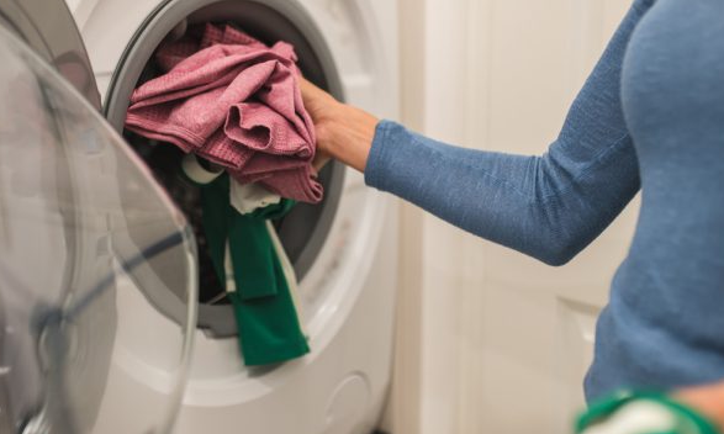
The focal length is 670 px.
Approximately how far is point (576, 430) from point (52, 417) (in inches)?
15.4

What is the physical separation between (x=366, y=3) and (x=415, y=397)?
691 mm

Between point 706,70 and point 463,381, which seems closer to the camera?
point 706,70

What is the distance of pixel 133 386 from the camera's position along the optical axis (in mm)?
541

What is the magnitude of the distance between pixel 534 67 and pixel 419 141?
0.39 meters

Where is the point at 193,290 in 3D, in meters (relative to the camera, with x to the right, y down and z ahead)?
(-0.13, 0.06, 0.51)

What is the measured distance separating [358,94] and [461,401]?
0.62m

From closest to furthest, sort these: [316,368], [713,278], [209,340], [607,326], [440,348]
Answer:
[713,278], [607,326], [209,340], [316,368], [440,348]

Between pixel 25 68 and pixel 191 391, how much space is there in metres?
0.41

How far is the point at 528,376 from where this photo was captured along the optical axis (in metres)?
1.15

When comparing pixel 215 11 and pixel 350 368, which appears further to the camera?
pixel 350 368

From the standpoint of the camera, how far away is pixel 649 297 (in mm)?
510

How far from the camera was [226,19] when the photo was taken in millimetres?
774

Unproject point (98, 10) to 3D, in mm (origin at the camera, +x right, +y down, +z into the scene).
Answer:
(-245, -192, 612)

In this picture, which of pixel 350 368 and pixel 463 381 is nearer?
pixel 350 368

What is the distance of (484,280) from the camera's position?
1.16 m

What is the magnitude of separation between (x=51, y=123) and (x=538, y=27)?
2.39 feet

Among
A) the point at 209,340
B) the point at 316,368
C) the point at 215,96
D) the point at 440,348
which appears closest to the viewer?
the point at 215,96

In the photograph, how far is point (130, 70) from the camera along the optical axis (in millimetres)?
642

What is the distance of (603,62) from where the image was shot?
0.63 m

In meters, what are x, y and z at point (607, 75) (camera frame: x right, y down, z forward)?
(0.22, -0.13, 0.62)

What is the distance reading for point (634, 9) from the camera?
61 cm

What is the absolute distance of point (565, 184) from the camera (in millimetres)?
668
